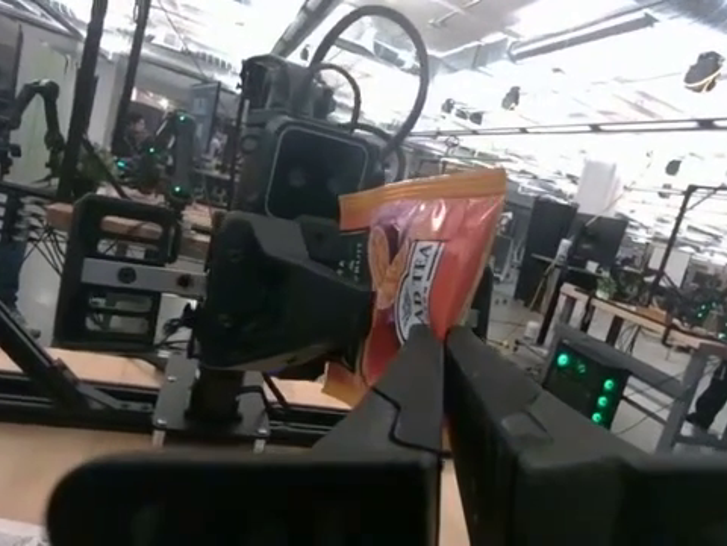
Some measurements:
**Question:** Checking: how far is the spot at 473,357 from my camera right now, in metres? Return JSON.
**Answer:** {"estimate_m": 0.09}

**Question:** what is the distance from camera to the spot at 444,58 minus the distance to the spot at 9,431
Give it in metres. Return JSON.
**Answer:** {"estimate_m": 4.30}

**Question:** Please report the distance between the lens and the spot at 562,100. Give it in metres. Return JSON.
**Answer:** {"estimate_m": 4.56}

**Question:** What is the distance between the spot at 421,252 and the spot at 562,100, measured point to point, in metres? Return JSON.
**Answer:** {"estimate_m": 5.09}

**Question:** Along the viewing direction, how far away is the spot at 194,76, in metres? Return JSON.
**Answer:** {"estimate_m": 4.17}

**Question:** Which has the larger depth value, the spot at 126,175 or the spot at 421,252? Return JSON.
**Answer:** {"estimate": "spot at 126,175"}

